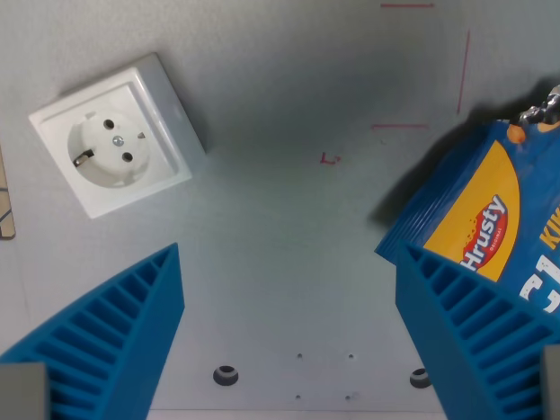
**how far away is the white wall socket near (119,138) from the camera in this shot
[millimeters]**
about 300 mm

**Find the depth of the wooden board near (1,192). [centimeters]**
about 34.2 cm

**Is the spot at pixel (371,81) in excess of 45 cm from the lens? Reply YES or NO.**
NO

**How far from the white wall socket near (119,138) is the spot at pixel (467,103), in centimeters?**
about 20.3 cm

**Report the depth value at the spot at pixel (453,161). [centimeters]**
about 32.0 cm

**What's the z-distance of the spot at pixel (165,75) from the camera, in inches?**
about 12.3 in

